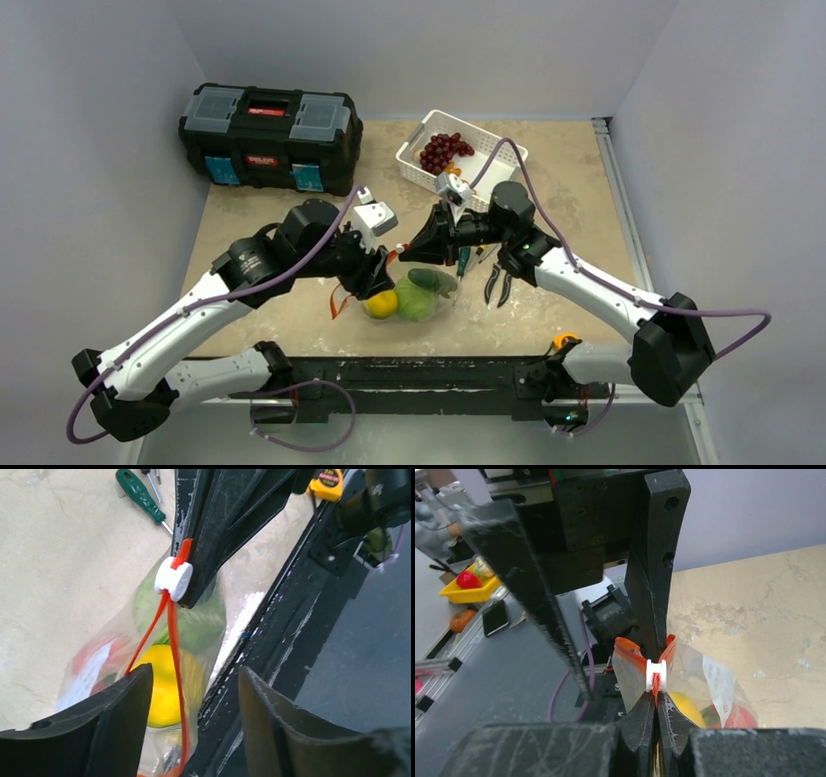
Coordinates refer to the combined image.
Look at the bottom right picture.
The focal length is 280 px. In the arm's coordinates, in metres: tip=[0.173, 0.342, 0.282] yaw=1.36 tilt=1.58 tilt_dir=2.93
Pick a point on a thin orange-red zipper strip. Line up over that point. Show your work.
Thin orange-red zipper strip: pixel (655, 687)
Spot straight below the gripper: (655, 694)
Gap right in the picture: about 0.004 m
Gap up in the picture: about -0.006 m (measured parallel to the ground, though from here the point appears above the landing spot)
Picture right, in the arm's axes = (cos(yaw), sin(yaw)) = (cos(1.36), sin(1.36)) = (0.209, 0.978)
Picture up, in the arm's axes = (-sin(yaw), cos(yaw)) = (-0.978, 0.209)
Move = gap right * picture right + gap up * picture up = 0.004 * (0.209, 0.978) + (-0.006) * (-0.978, 0.209) = (0.007, 0.003) m
New position = tip + move = (0.173, 0.342) + (0.007, 0.003) = (0.180, 0.345) m
Length of the move = sqrt(0.007^2 + 0.003^2) = 0.008 m
Lined up to begin with (within 0.02 m)? 0.008 < 0.02, so yes
